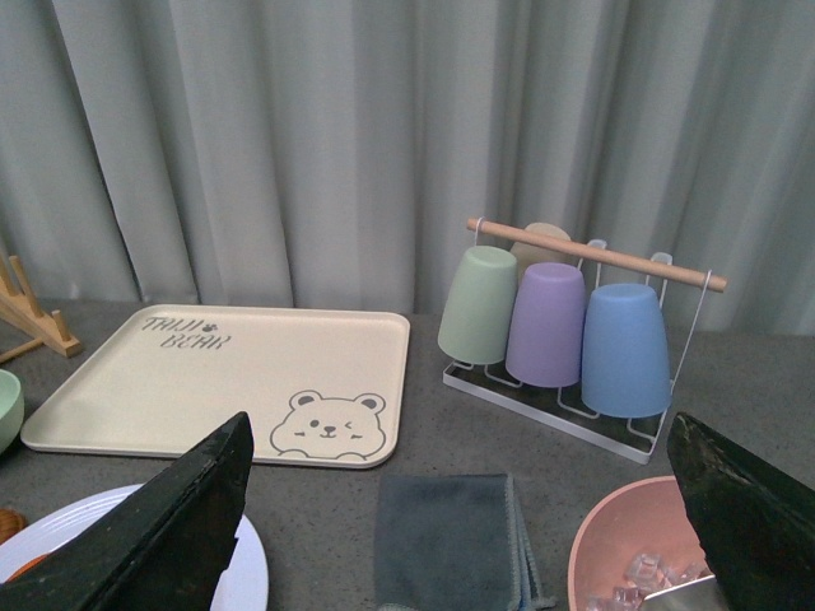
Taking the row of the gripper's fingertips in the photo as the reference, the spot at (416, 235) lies above it.
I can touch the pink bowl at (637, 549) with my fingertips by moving 15.6 centimeters right, 25.8 centimeters down and 15.1 centimeters forward.
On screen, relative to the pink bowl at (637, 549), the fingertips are higher.
